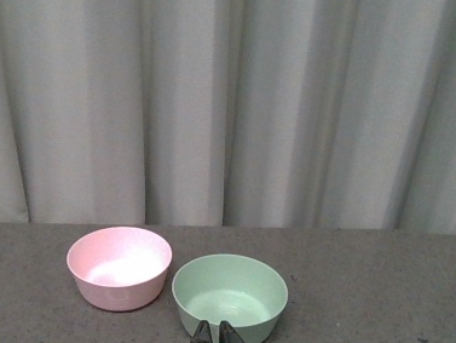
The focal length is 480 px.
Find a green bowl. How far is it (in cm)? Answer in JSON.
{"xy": [231, 296], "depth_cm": 55.4}
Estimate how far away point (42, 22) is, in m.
0.57
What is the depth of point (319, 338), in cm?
50.3
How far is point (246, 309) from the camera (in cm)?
53.7
